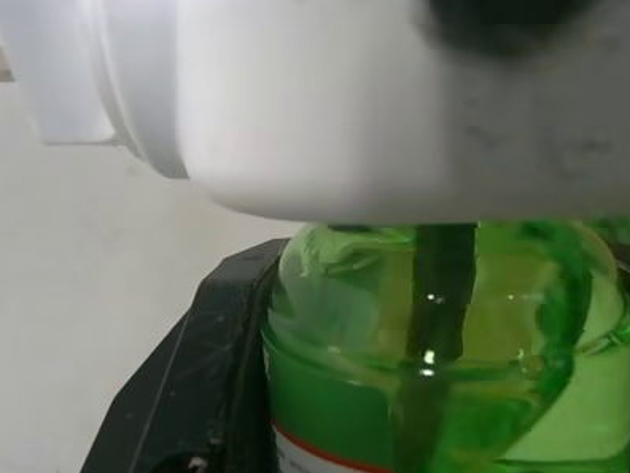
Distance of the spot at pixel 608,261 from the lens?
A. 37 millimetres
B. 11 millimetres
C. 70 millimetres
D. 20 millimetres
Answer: C
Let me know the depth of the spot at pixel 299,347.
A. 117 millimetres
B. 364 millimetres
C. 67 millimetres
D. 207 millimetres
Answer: C
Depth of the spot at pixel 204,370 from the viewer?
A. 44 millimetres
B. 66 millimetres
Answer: B
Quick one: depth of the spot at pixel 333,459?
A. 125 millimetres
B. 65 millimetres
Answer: B
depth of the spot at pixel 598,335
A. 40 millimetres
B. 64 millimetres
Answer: B
